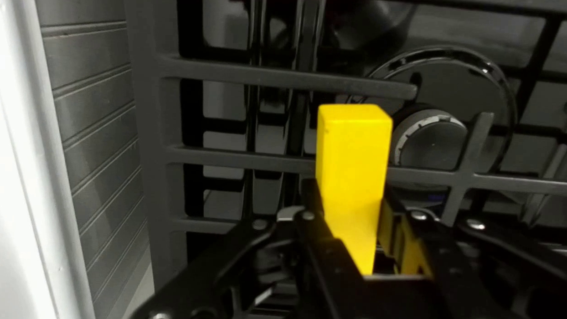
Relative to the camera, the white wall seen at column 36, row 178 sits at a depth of 23.3 centimeters.
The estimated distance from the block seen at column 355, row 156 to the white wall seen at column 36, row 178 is 22.1 centimeters.
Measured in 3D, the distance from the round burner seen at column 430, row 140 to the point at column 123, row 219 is 33.6 centimeters.
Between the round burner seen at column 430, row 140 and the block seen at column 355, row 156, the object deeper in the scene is the round burner.
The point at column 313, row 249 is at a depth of 9.9 centimeters.
